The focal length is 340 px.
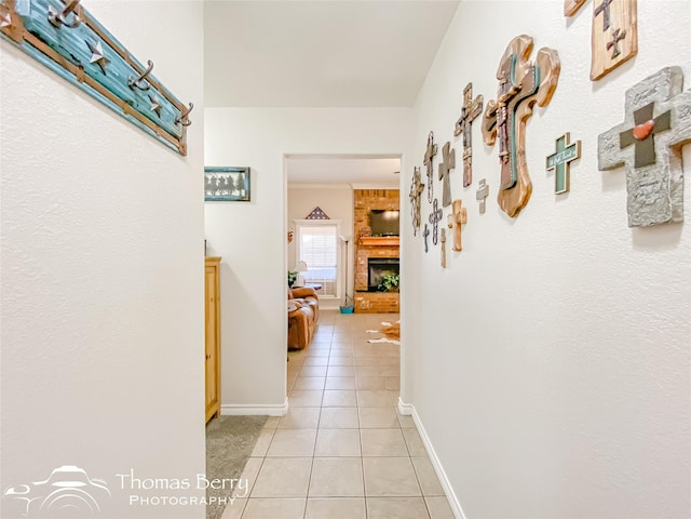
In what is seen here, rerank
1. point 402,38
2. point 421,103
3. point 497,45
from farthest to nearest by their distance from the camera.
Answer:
point 421,103
point 402,38
point 497,45

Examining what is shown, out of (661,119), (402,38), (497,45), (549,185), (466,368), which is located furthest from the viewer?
(402,38)

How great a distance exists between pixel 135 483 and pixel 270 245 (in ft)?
6.46

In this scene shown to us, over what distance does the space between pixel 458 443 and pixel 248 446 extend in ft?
4.65

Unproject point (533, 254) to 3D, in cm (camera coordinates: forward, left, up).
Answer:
(99, -54, 1)

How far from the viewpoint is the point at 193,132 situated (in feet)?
4.33

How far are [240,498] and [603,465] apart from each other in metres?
1.73

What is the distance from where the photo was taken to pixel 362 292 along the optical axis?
23.7 feet

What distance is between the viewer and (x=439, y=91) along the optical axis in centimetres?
197

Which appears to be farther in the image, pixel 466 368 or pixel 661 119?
pixel 466 368

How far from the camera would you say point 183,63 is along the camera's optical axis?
122cm

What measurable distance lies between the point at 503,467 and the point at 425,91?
7.12ft

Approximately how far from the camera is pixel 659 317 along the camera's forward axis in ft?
1.98

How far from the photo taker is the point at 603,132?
72 cm

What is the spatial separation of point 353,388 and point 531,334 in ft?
8.27

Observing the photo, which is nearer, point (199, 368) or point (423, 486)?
point (199, 368)

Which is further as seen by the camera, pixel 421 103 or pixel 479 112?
pixel 421 103

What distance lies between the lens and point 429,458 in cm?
211

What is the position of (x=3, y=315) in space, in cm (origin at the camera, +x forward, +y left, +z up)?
(56, 56, -9)

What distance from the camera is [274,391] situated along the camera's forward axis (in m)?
2.78

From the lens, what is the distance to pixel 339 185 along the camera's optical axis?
7.41 meters

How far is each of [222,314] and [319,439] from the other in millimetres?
1214

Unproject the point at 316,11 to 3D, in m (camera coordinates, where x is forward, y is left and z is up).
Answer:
(1.67, 0.14, 1.21)
